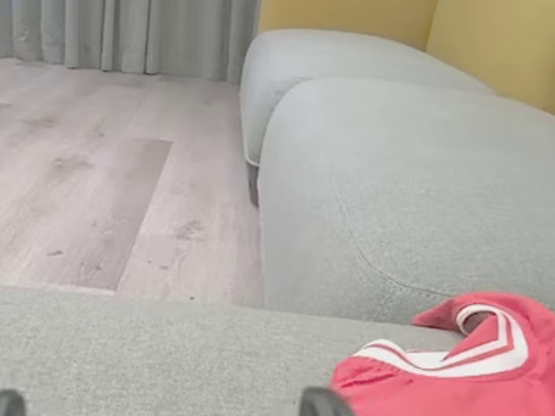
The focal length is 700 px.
Input: How far is the yellow backrest at x=529, y=9 located from the point at x=443, y=398 in meters?
Output: 1.78 m
Input: how far the point at x=198, y=105 from the point at x=542, y=415
In meters, please.
Output: 2.76 m
Input: Which is closer to the camera if you compare the point at x=198, y=105 and the yellow backrest at x=529, y=9?
Output: the yellow backrest at x=529, y=9
Input: Which is further off, the point at x=55, y=340 or the point at x=316, y=42?
Output: the point at x=316, y=42
Input: What depth does the camera see the point at x=443, y=398 at in meters?
Output: 0.32 m
